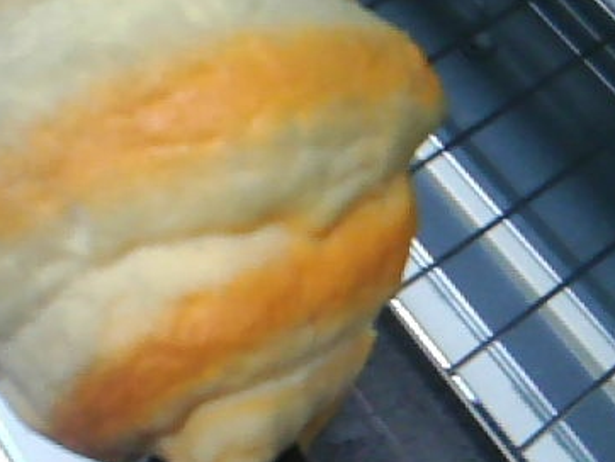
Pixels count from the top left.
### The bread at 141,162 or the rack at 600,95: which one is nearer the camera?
bread

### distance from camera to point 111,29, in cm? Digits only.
10.7

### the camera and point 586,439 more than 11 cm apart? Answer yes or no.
Yes.

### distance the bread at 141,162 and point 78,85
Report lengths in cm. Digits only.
1.3

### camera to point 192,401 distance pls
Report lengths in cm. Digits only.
10.6

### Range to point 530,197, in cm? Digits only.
27.6

